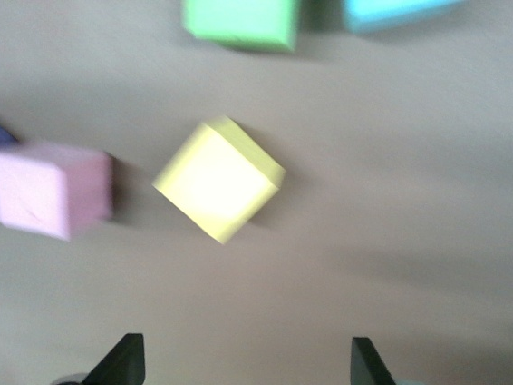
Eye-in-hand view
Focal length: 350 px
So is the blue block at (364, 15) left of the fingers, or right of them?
Right

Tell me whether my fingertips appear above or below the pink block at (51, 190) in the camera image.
Below

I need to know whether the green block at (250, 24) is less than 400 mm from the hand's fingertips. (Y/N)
Y

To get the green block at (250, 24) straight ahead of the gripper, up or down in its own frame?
Up

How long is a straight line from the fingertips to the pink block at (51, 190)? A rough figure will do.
~21 cm

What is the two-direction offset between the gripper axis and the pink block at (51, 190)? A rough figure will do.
Left: 16 cm and up: 8 cm

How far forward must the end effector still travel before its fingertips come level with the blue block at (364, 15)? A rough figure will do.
~6 cm

